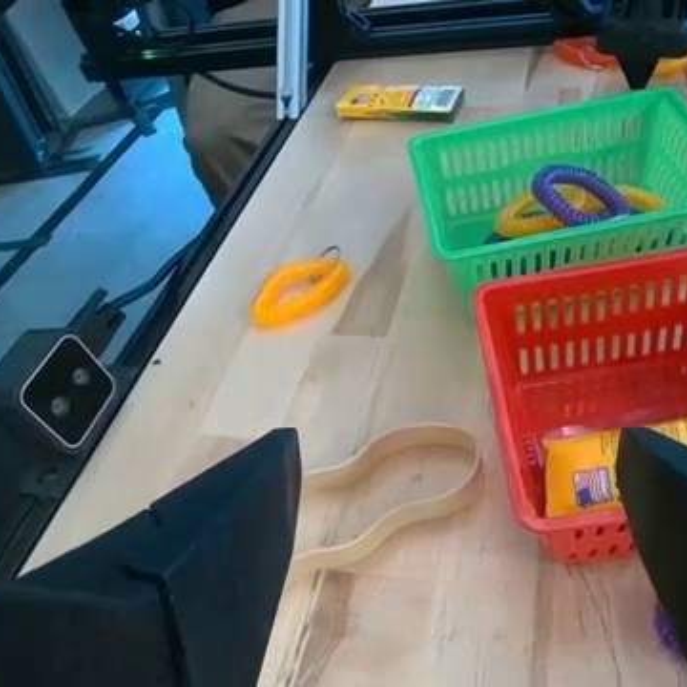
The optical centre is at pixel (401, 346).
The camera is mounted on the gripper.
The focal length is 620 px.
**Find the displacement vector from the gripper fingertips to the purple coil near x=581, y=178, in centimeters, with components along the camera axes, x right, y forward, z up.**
(7.8, 21.7, 10.5)

